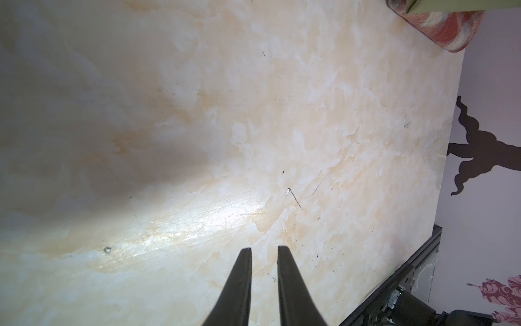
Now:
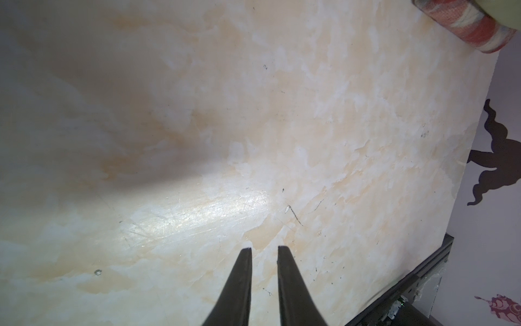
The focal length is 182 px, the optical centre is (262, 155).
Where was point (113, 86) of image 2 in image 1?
[126, 63]
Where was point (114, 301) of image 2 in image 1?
[123, 282]
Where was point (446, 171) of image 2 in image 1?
[429, 162]
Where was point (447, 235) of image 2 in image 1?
[435, 225]
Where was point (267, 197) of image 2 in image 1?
[268, 179]
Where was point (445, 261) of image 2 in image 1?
[437, 251]
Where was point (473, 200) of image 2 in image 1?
[455, 189]
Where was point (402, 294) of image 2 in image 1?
[399, 283]
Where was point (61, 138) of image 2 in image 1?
[76, 110]
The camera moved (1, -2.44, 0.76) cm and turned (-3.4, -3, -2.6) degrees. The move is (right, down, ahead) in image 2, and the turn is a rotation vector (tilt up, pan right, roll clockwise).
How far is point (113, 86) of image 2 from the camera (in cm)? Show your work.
Match in image 1: (126, 63)
Lens distortion: small, but non-square pixels can throw off triangulation
Estimated depth ~ 9.7 cm
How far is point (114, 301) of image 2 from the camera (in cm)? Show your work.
Match in image 1: (123, 282)
Lens distortion: small, but non-square pixels can throw off triangulation
Estimated depth ~ 12.1 cm
